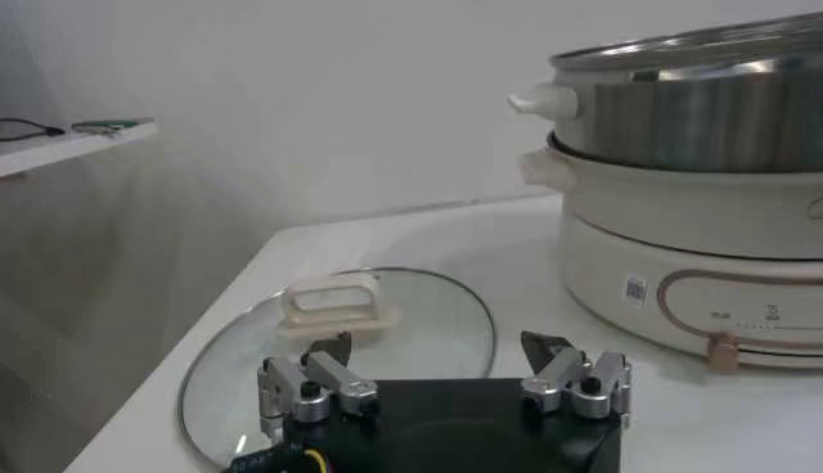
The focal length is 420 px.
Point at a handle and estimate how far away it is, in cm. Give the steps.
Pixel: (547, 170)
Edge pixels: (544, 185), (552, 151)
Apparent span = sqrt((552 - 544)**2 + (185 - 151)**2) = 35 px
Actual span ~ 3.0 cm
Distance = focal length * actual span / apparent span = 420 * 3.0 / 35 = 36.0 cm
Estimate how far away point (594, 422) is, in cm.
13.8
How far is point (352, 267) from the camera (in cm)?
55.1
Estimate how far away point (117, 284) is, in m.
0.800
